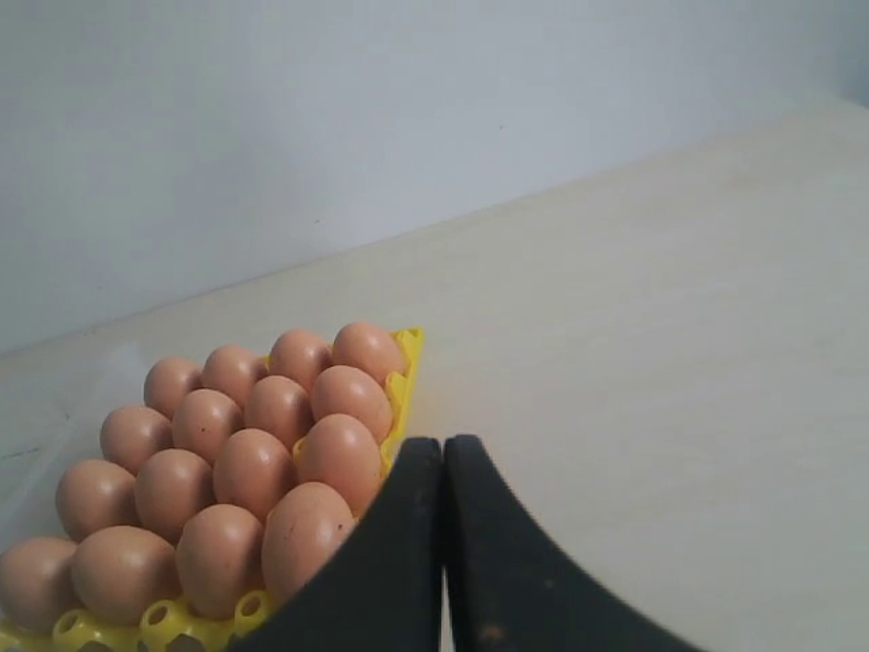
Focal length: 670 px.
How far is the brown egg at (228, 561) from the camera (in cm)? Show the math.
Real size ≈ 3.9 cm
Edge pixels: (176, 560), (259, 562)
Size in pixels = √((259 − 176)² + (562 − 560)²) = 83 px
Depth = focal length × real size ÷ size in pixels = 670 × 3.9 ÷ 83 = 31.5 cm
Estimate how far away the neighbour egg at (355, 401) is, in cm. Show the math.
Real size ≈ 4.6 cm
Edge pixels: (315, 386), (391, 415)
Size in pixels = √((391 − 315)² + (415 − 386)²) = 81 px
Depth = focal length × real size ÷ size in pixels = 670 × 4.6 ÷ 81 = 38.0 cm
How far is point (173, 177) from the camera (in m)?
0.665
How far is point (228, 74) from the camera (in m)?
0.616
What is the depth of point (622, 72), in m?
0.638
